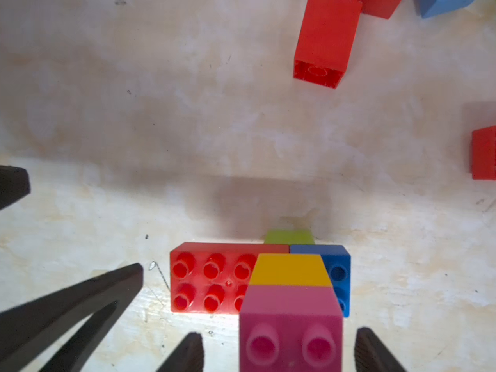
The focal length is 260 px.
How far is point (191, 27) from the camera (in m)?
0.187
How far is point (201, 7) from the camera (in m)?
0.186
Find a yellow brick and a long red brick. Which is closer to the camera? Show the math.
Yellow brick: pixel (288, 270), depth ≈ 11.4 cm
Long red brick: pixel (209, 280), depth ≈ 13.8 cm
Depths: 11.4 < 13.8
Answer: yellow brick
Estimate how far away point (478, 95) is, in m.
0.184
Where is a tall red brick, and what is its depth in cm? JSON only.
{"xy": [327, 36], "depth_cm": 15.5}
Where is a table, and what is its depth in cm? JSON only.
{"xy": [34, 73], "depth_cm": 19.3}
